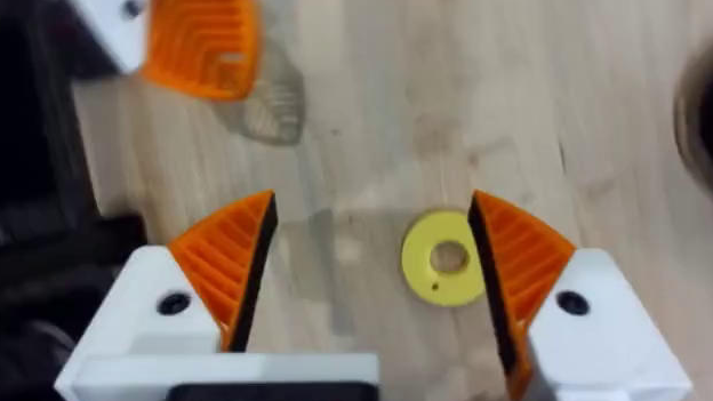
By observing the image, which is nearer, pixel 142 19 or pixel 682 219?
pixel 142 19

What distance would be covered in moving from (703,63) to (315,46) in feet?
1.211

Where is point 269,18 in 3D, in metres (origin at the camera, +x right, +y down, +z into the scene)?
(-0.083, -0.173, 0.398)

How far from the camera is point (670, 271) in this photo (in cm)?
39.8

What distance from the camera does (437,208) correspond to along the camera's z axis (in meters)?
0.401

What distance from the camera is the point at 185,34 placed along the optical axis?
0.239 metres

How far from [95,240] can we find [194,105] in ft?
0.485

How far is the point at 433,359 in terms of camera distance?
1.328ft

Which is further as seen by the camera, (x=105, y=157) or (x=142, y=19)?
(x=105, y=157)

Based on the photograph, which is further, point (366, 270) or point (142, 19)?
point (366, 270)

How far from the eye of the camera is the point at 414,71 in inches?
15.66

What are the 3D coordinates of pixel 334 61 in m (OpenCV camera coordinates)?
(-0.021, -0.133, 0.399)

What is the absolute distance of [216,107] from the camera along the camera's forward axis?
40.1 centimetres

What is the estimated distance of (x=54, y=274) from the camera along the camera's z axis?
0.311m

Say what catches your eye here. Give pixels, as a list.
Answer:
- yellow ring (446, 258)

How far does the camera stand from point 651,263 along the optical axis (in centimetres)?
39.8

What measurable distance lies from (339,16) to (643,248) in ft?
1.203

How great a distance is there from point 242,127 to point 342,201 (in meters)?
0.119
